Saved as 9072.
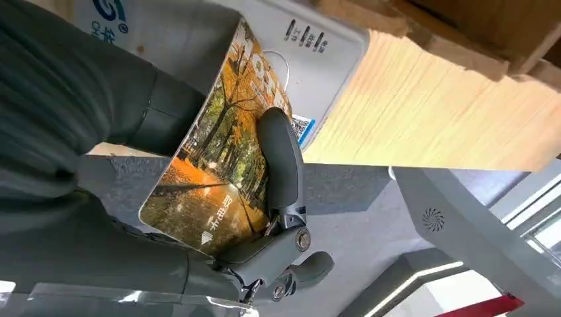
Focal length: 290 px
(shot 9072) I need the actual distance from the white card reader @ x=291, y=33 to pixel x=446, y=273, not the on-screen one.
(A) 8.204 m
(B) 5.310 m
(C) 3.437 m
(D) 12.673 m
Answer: (C) 3.437 m
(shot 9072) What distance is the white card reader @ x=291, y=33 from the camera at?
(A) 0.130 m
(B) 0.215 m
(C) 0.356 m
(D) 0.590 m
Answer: (A) 0.130 m
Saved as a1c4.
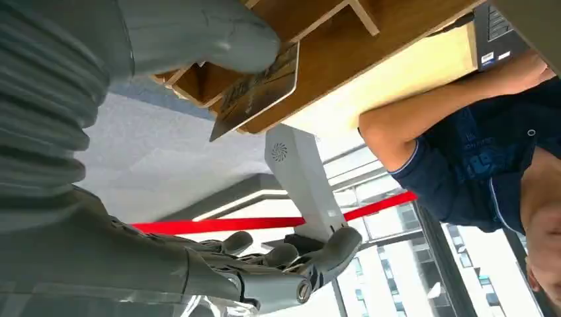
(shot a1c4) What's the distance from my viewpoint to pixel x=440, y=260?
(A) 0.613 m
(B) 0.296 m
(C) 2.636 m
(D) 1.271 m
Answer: (C) 2.636 m
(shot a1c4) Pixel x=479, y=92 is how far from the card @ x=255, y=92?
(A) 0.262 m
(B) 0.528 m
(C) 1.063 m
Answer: (B) 0.528 m
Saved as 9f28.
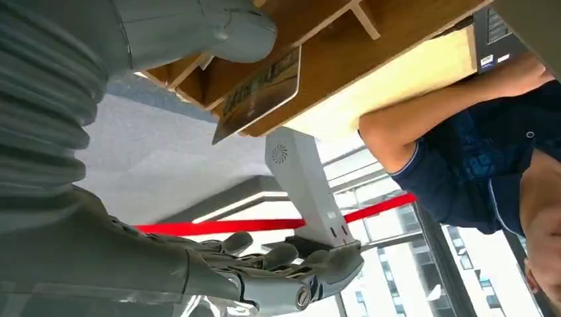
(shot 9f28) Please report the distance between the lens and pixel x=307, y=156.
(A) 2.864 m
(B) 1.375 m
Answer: (B) 1.375 m
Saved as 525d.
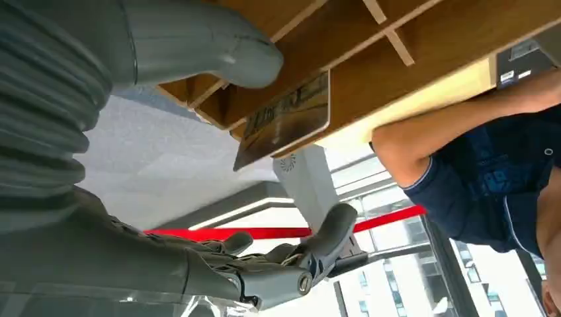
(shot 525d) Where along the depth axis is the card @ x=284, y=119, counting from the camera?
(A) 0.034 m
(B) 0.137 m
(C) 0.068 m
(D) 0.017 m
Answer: (B) 0.137 m
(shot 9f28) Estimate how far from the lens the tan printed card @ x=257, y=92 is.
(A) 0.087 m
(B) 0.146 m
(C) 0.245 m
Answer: (B) 0.146 m
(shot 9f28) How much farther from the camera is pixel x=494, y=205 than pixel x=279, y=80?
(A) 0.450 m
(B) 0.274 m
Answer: (A) 0.450 m
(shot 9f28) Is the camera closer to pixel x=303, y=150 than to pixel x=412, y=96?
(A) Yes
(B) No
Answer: (B) No
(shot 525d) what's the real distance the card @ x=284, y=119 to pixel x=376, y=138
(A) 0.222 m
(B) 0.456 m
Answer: (B) 0.456 m
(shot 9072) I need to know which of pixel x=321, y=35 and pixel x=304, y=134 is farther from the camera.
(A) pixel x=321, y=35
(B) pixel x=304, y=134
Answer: (B) pixel x=304, y=134
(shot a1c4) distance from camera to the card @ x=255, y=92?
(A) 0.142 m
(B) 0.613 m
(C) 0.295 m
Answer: (A) 0.142 m
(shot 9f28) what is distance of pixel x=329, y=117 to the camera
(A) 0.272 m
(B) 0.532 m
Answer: (B) 0.532 m
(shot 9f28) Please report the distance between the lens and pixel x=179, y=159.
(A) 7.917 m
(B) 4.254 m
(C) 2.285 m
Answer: (C) 2.285 m
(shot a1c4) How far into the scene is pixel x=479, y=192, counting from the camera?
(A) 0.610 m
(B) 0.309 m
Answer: (A) 0.610 m
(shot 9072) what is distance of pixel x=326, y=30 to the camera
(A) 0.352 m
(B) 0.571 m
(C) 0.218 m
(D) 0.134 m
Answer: (D) 0.134 m
